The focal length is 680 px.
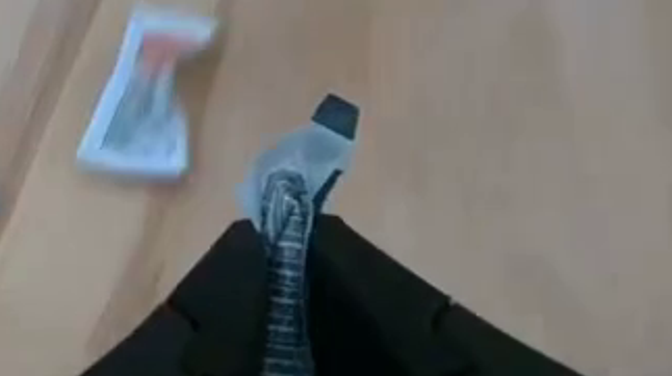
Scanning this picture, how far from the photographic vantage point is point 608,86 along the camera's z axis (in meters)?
0.237

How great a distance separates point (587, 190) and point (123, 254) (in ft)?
0.451

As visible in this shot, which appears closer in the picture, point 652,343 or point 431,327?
point 431,327

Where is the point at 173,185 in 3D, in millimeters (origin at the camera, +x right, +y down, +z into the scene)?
(-48, 0, 196)

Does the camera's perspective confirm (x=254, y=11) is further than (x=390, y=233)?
Yes

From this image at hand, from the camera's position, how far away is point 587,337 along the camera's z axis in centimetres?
19.4

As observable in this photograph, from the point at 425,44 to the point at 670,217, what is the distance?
0.089 m

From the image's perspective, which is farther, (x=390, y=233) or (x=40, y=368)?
(x=390, y=233)

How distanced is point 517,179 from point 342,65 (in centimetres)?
6.5

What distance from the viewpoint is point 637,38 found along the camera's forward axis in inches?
9.82

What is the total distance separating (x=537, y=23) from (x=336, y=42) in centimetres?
7.2

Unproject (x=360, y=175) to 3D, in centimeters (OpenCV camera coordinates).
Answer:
(0.6, -0.4, 20.8)

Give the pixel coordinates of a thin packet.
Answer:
(298, 175)

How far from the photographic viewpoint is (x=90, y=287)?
178 mm

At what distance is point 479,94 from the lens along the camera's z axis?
0.750 ft

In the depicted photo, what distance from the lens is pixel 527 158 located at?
0.718 feet

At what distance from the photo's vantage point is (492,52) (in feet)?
0.780

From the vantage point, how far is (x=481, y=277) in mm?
197
